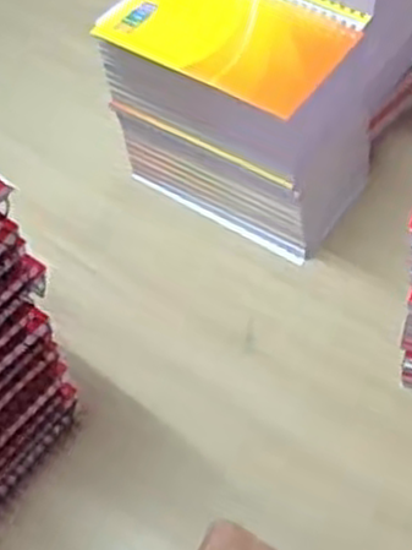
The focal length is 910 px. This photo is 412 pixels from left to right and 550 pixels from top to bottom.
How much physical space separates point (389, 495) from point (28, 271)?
0.214m

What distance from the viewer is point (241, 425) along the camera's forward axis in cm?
48.0

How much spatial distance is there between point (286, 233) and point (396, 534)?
0.173m

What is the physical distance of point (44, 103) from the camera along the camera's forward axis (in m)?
0.716

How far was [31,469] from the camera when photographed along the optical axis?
18.69 inches

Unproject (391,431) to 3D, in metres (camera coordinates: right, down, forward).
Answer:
(0.097, 0.081, 0.479)

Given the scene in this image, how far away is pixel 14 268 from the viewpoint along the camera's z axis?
0.388 m

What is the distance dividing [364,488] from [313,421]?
0.042 meters

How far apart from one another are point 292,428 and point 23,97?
37.0 centimetres

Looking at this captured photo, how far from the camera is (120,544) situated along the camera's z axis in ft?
1.499

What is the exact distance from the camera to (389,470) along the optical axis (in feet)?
1.543

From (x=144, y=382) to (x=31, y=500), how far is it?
3.05 inches

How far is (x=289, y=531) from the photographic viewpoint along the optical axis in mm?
456

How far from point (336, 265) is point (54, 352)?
0.188 metres

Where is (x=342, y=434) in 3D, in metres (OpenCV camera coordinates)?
(0.071, 0.082, 0.479)

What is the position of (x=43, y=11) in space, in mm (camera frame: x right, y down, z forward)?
(-149, -241, 823)

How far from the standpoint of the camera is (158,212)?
575 millimetres

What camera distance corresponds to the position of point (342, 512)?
46.2cm
